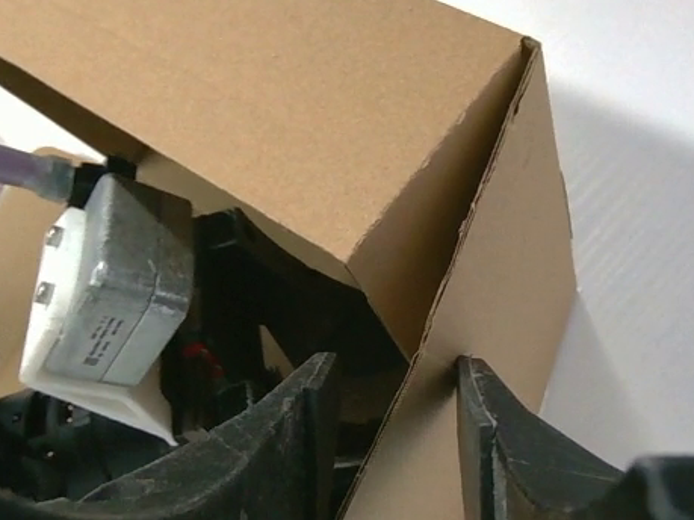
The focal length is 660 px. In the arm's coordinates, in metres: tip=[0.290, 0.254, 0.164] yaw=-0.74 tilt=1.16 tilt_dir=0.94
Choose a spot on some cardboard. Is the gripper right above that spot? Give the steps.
Cardboard: at (315, 100)
Going straight down, the gripper lands at: (496, 422)
Gap right in the image ≈ -0.007 m
Gap up in the image ≈ 0.051 m
Image right, in the arm's axes = (cos(yaw), sin(yaw)) = (cos(-0.74), sin(-0.74)) = (0.738, -0.674)
Image up, in the arm's axes = (-sin(yaw), cos(yaw)) = (0.674, 0.738)
Move = gap right × image right + gap up × image up = -0.007 × (0.738, -0.674) + 0.051 × (0.674, 0.738) = (0.029, 0.042) m
New position = tip + move = (0.290, 0.254) + (0.029, 0.042) = (0.319, 0.296) m
Distance to move = √(0.029² + 0.042²) = 0.051 m
Lined up (within 0.02 m)? 0.051 ≥ 0.02, so no
